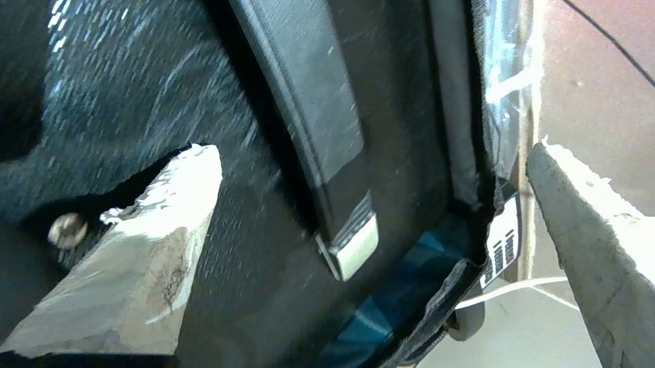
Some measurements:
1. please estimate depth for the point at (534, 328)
680 mm
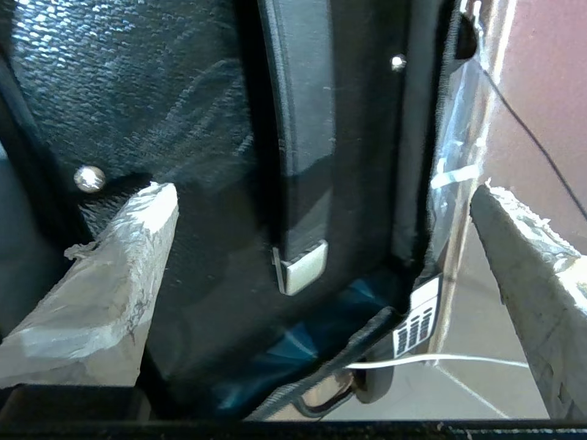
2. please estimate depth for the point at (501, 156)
454 mm
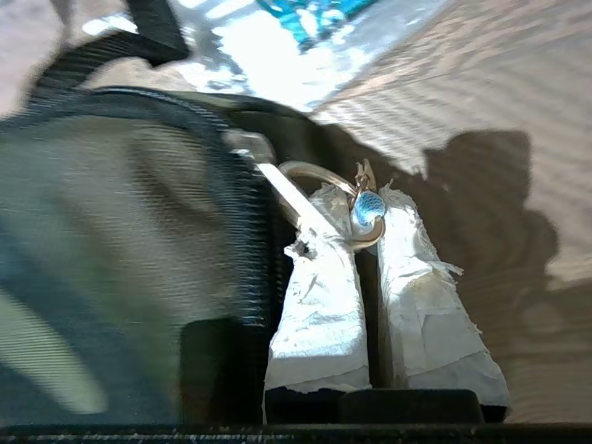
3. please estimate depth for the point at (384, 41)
257 mm
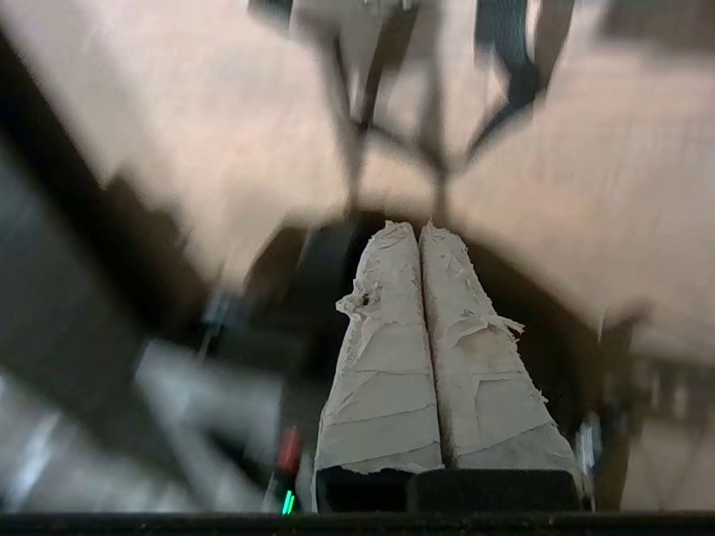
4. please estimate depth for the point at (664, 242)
441 mm
